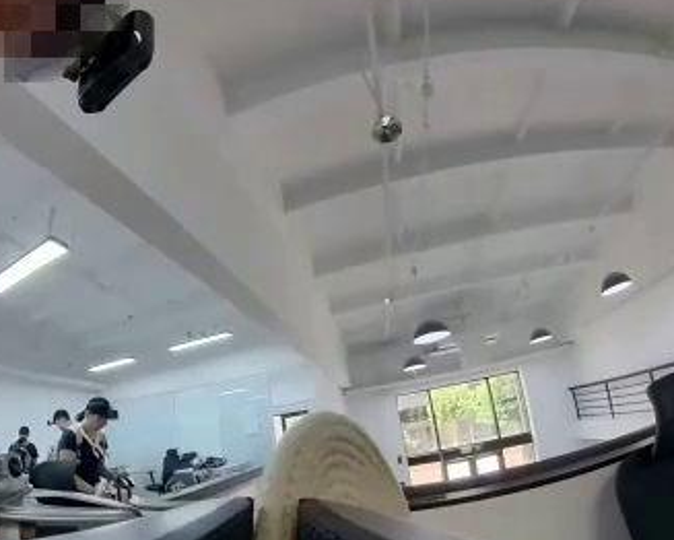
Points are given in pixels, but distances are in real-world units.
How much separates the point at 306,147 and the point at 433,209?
2082mm

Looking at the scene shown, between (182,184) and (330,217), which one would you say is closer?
(182,184)

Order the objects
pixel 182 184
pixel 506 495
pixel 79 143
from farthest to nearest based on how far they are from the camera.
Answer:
1. pixel 182 184
2. pixel 79 143
3. pixel 506 495

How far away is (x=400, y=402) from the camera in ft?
21.697

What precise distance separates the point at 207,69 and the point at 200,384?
17.781ft

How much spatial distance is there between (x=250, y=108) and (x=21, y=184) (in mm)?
2323

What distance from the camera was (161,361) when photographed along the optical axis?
5.820 metres

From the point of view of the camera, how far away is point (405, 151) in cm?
348.8

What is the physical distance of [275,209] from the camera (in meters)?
3.443

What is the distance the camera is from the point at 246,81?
2353 millimetres

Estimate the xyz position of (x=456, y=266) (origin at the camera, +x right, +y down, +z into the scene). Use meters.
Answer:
(2.153, -0.108, 5.705)

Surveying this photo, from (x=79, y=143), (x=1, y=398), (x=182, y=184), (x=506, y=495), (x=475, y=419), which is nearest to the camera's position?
(x=506, y=495)

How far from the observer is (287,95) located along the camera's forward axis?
2.369 metres

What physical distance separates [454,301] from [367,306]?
200.0 centimetres

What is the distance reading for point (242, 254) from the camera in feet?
6.854

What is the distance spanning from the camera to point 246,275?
2080 millimetres

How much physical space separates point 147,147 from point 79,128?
0.407 metres

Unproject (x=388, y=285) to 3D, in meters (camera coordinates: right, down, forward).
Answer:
(0.932, 0.262, 5.752)

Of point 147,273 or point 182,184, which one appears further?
point 147,273

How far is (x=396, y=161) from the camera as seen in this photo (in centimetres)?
359.0

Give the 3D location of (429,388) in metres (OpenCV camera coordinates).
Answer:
(2.137, 2.534, 6.585)

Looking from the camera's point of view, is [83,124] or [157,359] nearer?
[83,124]

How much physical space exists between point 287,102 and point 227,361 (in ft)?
15.952
